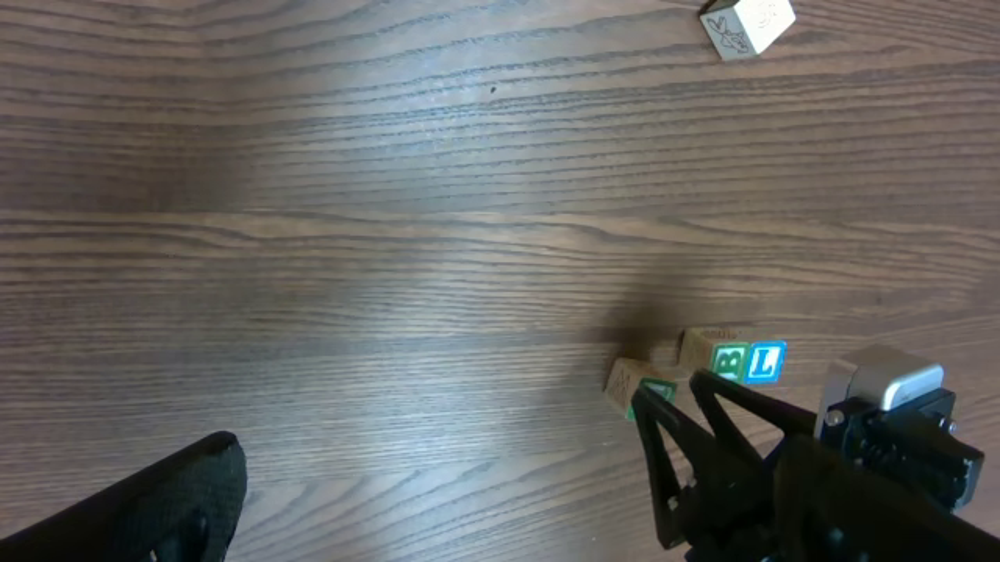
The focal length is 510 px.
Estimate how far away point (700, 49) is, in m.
0.294
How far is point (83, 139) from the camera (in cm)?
22.0
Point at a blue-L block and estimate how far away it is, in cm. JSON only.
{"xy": [766, 361], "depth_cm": 33.7}
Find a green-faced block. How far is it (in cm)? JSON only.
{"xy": [730, 353], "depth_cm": 32.9}
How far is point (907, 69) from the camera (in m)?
0.343
